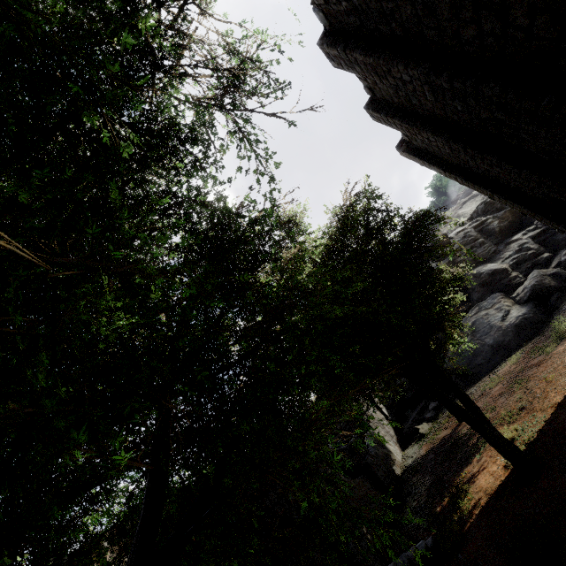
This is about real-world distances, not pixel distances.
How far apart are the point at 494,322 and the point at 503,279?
14.2 ft

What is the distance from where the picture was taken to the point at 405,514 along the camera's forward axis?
12320 millimetres

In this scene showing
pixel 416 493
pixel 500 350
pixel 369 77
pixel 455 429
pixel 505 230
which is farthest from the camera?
pixel 505 230

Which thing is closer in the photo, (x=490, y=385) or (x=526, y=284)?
(x=490, y=385)

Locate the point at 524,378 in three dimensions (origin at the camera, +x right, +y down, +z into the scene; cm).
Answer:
(1161, 456, 1359)

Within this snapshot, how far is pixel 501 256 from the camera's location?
936 inches

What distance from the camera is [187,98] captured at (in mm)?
3303

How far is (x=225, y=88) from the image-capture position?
394cm

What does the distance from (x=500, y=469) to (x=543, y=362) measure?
23.0 feet

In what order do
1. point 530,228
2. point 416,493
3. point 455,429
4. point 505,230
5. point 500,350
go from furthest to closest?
point 505,230, point 530,228, point 500,350, point 455,429, point 416,493

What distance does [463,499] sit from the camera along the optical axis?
9.56m

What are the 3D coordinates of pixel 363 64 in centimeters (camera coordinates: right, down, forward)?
(251, -686, 888)

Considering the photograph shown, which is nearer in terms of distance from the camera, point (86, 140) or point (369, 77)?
point (86, 140)

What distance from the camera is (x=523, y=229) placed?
25703 millimetres

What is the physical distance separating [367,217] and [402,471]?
15.9 metres

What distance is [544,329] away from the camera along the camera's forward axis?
1712cm

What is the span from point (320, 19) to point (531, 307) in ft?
67.3

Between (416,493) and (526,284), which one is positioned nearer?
(416,493)

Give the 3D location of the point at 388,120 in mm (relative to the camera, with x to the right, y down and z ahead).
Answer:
(4691, -7204, 12562)

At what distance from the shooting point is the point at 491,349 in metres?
19.7

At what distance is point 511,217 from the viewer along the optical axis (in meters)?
26.1

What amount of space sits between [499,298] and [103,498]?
1004 inches

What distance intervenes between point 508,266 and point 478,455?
17377 millimetres
